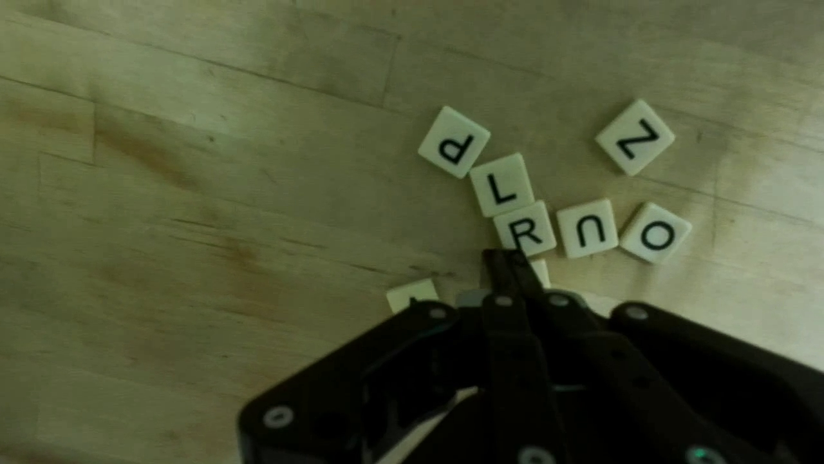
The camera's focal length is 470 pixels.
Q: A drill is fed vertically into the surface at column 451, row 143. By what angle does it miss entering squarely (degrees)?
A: 0
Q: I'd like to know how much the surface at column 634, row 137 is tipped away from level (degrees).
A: 0
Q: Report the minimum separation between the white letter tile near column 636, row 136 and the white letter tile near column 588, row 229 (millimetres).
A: 11
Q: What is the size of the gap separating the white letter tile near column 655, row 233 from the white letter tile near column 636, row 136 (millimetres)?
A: 13
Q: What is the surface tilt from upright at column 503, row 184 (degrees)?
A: 88
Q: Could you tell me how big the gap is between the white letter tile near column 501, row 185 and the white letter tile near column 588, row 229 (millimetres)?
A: 10
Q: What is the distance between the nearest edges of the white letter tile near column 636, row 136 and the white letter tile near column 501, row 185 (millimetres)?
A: 25
